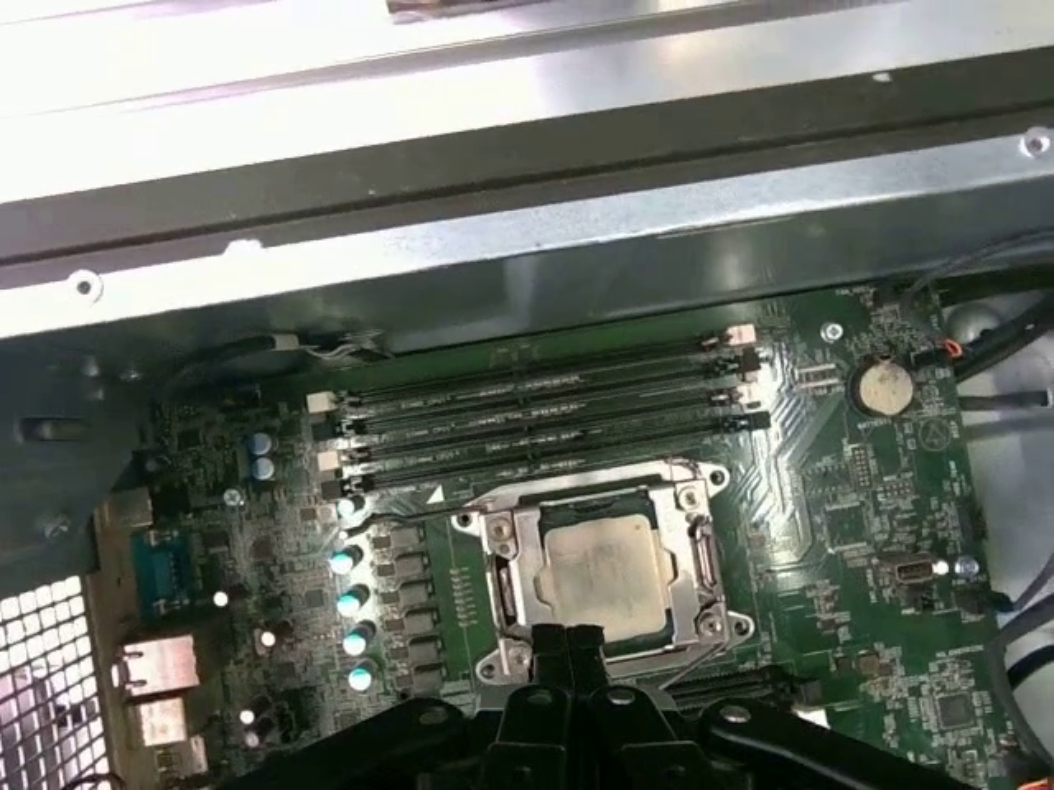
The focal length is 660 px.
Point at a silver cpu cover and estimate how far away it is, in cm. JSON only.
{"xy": [638, 575], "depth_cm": 23.1}
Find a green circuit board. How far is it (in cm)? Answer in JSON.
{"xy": [840, 489], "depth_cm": 24.1}
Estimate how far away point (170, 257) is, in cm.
9.2
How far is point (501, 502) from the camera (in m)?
0.24
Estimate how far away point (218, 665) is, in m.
0.22
